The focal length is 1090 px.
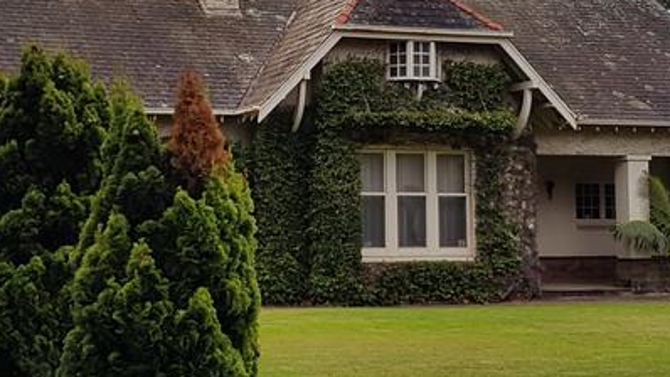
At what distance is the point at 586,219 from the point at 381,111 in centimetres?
806

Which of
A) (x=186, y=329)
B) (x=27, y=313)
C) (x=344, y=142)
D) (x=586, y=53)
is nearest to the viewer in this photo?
(x=186, y=329)

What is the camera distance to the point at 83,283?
4.86 m

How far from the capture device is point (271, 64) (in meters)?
21.3

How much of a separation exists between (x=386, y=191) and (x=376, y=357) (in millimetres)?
8841

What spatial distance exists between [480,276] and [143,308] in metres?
16.6

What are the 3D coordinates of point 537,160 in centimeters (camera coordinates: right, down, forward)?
(444, -61, 2414)

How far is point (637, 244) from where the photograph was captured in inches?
898

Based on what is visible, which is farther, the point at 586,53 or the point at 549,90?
the point at 586,53

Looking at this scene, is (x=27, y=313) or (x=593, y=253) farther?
(x=593, y=253)

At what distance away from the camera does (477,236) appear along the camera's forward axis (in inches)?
827

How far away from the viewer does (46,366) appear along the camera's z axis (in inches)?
237

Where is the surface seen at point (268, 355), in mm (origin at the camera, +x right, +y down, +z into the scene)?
(-736, 1851, 12037)

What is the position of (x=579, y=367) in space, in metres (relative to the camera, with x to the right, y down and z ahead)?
(2.48, 1.82, 11.19)

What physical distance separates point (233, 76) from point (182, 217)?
658 inches

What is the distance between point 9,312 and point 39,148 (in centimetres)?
110

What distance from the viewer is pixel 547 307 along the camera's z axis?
63.9ft

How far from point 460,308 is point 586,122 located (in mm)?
5264

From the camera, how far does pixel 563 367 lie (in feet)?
36.7

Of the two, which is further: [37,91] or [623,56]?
[623,56]

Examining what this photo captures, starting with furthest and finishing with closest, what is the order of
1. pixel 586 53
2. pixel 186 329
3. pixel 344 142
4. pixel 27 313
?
pixel 586 53 > pixel 344 142 > pixel 27 313 > pixel 186 329

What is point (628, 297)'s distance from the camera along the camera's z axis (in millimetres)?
22149

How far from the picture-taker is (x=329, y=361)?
11.6 meters
